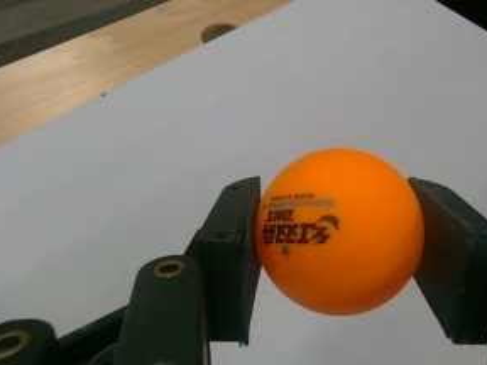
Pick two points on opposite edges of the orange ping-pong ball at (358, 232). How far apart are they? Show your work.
Real span: about 4.1 cm
Edges: (256, 232), (423, 232)
Span in pixels = 423 - 256 = 167 px
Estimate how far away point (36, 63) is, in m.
0.34
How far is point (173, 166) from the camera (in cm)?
27.6
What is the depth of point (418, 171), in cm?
31.1
